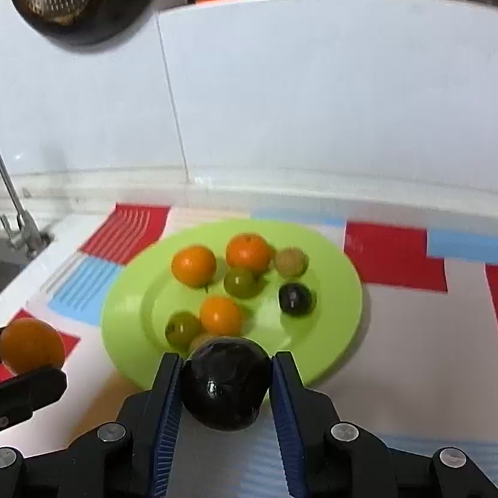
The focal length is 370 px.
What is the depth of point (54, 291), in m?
0.347
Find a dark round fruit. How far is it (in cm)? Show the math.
Location: (226, 377)
Edges: (184, 365), (263, 397)
Size in the image = sqrt((263 - 184)^2 + (397 - 365)^2) = 85 px
Actual size: about 2.6 cm
Depth = focal length * actual size / size in the image = 370 * 2.6 / 85 = 11.3 cm
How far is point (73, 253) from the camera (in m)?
0.392
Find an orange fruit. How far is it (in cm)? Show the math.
Location: (192, 264)
Edges: (174, 256), (214, 273)
Size in the image = sqrt((214 - 174)^2 + (273 - 256)^2) = 43 px
Actual size: about 3.8 cm
Depth = focal length * actual size / size in the image = 370 * 3.8 / 43 = 32.7 cm
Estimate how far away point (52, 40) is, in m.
0.356
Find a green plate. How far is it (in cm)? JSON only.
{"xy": [143, 299], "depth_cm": 31.9}
